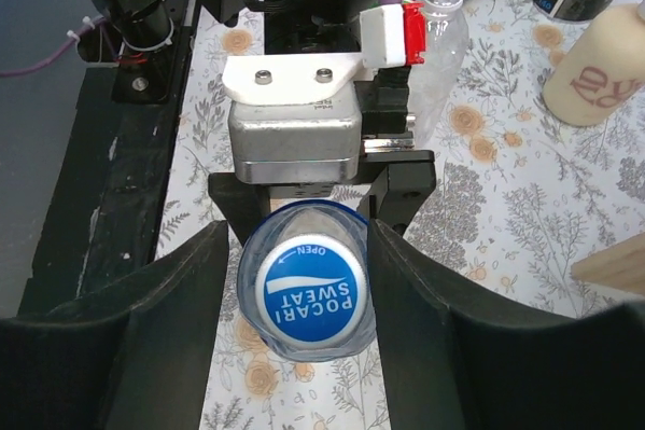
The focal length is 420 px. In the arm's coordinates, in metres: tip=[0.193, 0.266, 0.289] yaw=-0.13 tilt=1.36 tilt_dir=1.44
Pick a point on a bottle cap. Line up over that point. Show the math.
Bottle cap: at (311, 285)
Where the gripper would land: (296, 230)
Gap right in the picture ≈ 0.004 m
Gap up in the picture ≈ -0.027 m
Picture right, in the arm's axes = (cos(yaw), sin(yaw)) = (cos(-0.13), sin(-0.13)) = (0.992, -0.130)
Picture up, in the arm's axes = (-sin(yaw), cos(yaw)) = (0.130, 0.992)
Move = gap right · picture right + gap up · picture up = 0.004 · (0.992, -0.130) + (-0.027) · (0.130, 0.992) = (0.000, -0.027) m
Target = tip + move = (0.193, 0.266) + (0.000, -0.027) = (0.193, 0.239) m
Distance to move = √(0.000² + (-0.027)²) = 0.027 m
Already lined up (within 0.02 m)? 0.027 ≥ 0.02, so no
